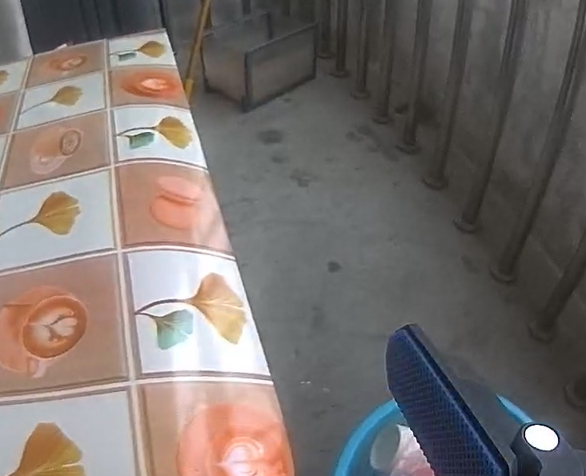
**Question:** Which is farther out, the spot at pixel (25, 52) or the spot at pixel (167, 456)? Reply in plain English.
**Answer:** the spot at pixel (25, 52)

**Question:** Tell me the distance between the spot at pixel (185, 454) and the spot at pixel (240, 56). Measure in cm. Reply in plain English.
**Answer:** Around 115.1 cm.

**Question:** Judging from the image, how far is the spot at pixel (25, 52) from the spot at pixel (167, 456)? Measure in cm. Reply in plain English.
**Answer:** They're about 95.5 cm apart.

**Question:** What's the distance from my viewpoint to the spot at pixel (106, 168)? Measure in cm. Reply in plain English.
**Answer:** Somewhere near 34.9 cm.

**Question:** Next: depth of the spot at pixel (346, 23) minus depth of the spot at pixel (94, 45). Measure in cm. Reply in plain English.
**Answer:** Something like 82.3 cm.

